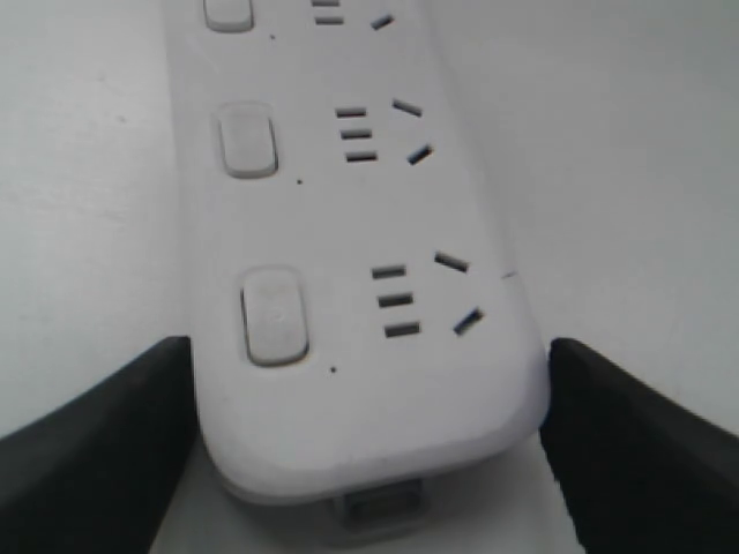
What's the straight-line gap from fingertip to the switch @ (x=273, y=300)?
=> 3 centimeters away.
